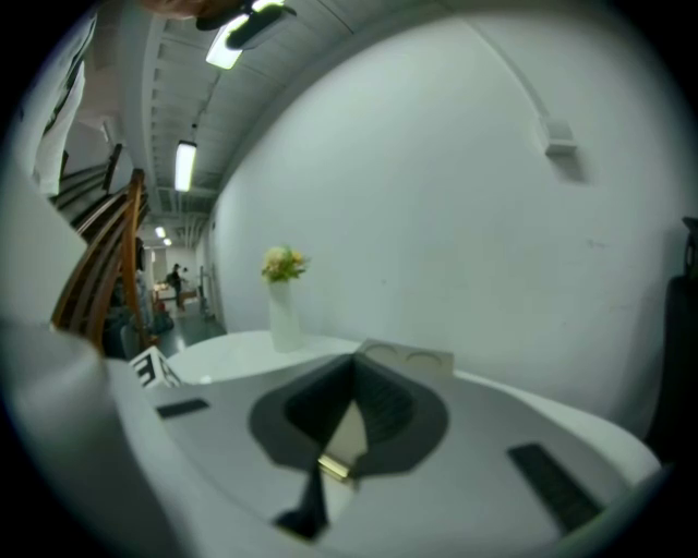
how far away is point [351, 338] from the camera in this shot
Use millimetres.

Estimated at 594mm.

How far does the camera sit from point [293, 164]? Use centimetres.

Roughly 75.1cm.

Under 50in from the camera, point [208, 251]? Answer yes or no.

No.

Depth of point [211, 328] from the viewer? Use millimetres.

Looks like 2368mm.

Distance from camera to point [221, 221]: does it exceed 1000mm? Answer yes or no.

Yes.

